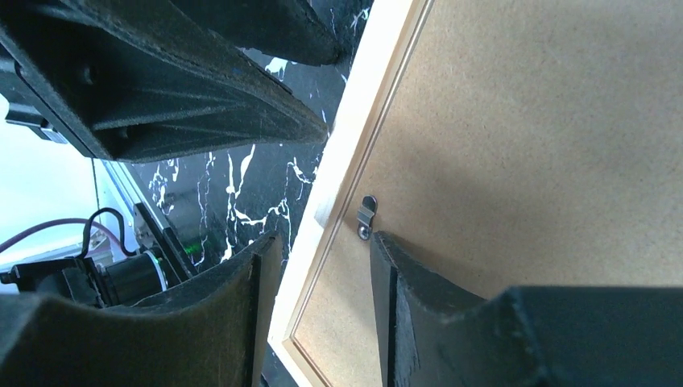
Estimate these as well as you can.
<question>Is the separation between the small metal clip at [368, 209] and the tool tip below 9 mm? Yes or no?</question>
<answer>no</answer>
